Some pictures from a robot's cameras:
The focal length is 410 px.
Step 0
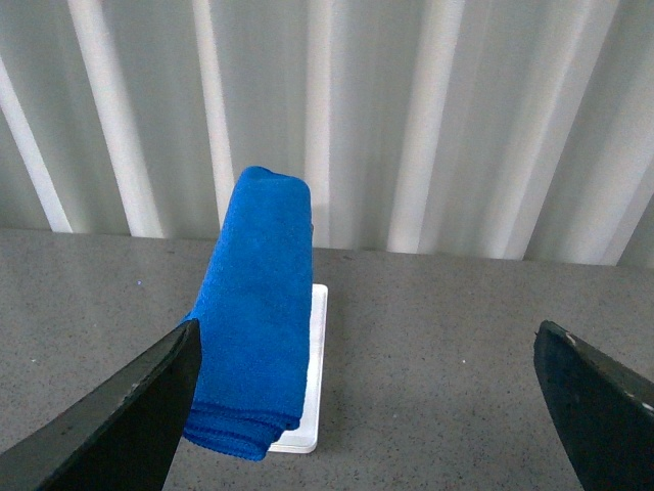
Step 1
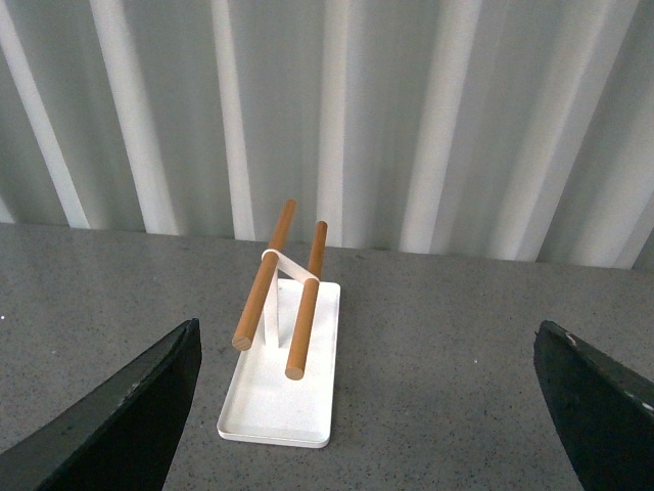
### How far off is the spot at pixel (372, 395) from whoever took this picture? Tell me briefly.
Roughly 43.2 centimetres from the viewpoint.

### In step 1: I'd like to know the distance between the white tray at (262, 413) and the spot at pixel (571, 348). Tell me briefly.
It comes to 36.5 centimetres.

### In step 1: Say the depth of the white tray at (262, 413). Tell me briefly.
40.3 centimetres from the camera.

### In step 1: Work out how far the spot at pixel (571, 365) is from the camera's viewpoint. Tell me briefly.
I'd say 8.5 centimetres.

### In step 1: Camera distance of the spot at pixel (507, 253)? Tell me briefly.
Estimated at 68.3 centimetres.

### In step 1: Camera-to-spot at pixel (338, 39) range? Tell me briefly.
Somewhere near 51.1 centimetres.

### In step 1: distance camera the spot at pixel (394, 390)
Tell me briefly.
Maybe 43.8 centimetres.

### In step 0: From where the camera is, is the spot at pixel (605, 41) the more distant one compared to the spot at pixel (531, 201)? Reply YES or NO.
NO

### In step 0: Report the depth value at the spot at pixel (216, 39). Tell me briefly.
Roughly 49.5 centimetres.

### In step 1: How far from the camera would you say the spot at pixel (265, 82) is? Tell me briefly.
Looks like 56.1 centimetres.

